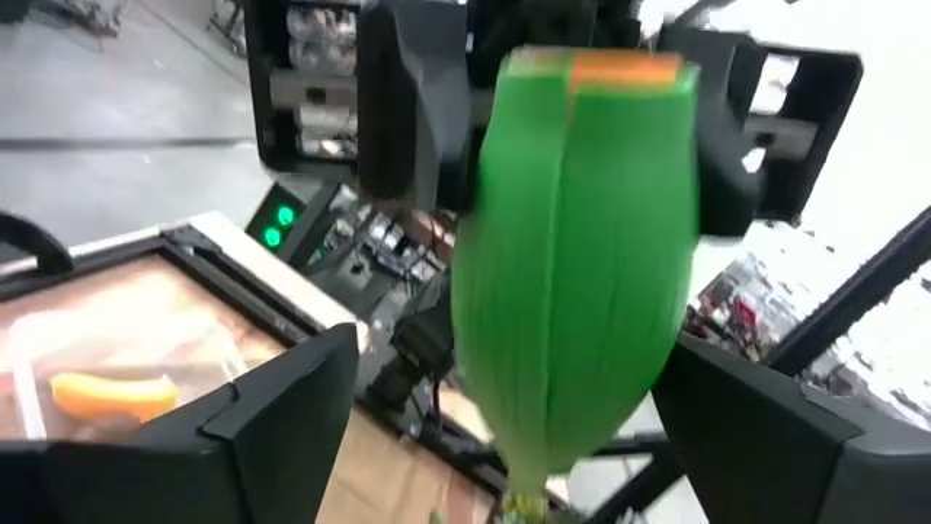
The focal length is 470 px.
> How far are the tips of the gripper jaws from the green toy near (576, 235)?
Right now, the green toy near (576, 235) is 4.3 cm from the gripper tips.
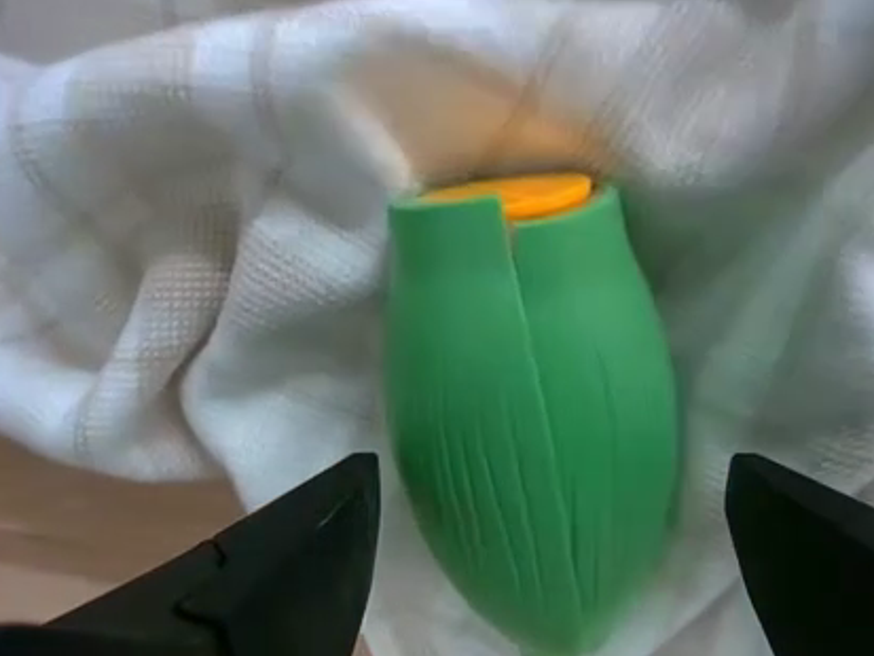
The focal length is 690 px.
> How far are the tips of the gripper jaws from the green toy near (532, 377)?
Right now, the green toy near (532, 377) is 2.3 cm from the gripper tips.
